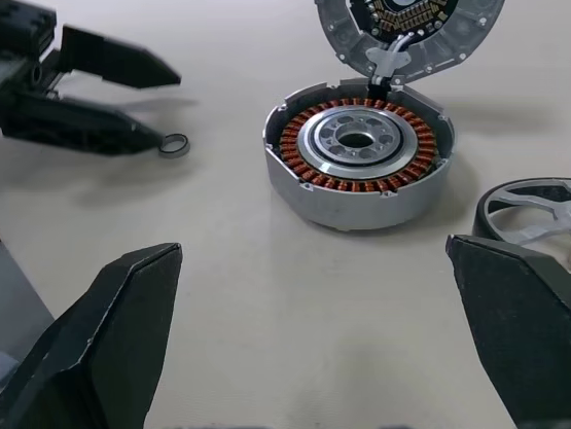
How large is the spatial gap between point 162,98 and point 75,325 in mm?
255

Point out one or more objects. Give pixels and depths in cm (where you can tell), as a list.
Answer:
- small ring (175, 145)
- housing (357, 151): 19.5 cm

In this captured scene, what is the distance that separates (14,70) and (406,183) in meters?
0.199

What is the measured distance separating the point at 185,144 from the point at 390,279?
0.485 feet

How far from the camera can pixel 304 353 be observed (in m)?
0.156

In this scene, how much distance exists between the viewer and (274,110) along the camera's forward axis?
214 millimetres

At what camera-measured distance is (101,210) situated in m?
0.216

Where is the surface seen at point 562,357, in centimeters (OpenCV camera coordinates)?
(4.5, 2.3, 6.8)

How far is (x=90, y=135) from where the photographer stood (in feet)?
0.677

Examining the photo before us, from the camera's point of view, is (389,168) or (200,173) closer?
(389,168)

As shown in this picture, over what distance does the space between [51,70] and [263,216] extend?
16.1 centimetres

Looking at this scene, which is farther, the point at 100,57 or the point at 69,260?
the point at 100,57

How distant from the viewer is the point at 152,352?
0.080m

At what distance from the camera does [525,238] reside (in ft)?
0.512

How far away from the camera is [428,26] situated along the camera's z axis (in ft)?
0.678

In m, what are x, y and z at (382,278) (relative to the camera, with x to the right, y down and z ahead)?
(0.041, 0.027, 0.175)

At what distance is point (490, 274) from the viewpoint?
0.088 m
